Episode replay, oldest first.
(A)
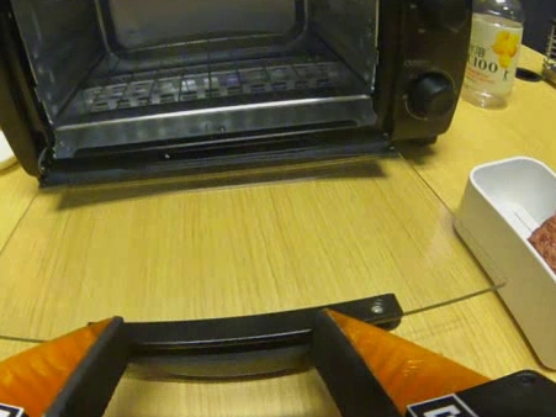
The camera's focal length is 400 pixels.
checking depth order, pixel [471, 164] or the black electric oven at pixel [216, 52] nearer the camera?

pixel [471, 164]

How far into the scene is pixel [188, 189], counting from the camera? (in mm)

283 mm

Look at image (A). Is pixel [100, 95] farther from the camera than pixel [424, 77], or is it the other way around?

pixel [100, 95]

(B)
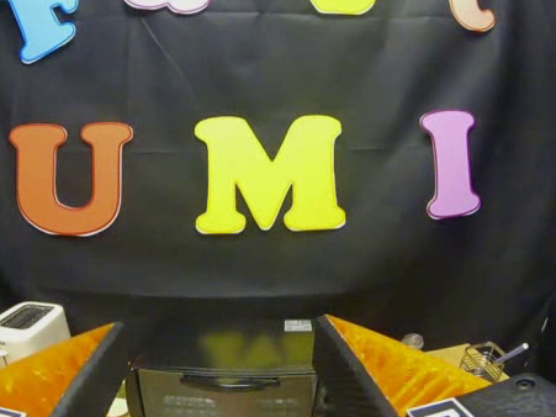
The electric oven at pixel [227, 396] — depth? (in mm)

522 mm

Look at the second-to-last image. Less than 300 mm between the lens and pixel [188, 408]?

yes

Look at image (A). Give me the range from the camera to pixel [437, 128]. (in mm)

284 mm

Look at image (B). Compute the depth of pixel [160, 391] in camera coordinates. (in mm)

509 mm

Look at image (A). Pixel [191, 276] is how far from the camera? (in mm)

221 mm

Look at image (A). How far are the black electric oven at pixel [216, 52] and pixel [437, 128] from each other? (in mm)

259 mm

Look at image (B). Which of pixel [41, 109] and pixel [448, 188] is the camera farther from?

pixel [448, 188]

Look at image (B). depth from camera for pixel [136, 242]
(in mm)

828 mm

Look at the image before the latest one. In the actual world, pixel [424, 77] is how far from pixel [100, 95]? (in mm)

267 mm

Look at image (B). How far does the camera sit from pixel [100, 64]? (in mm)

777 mm

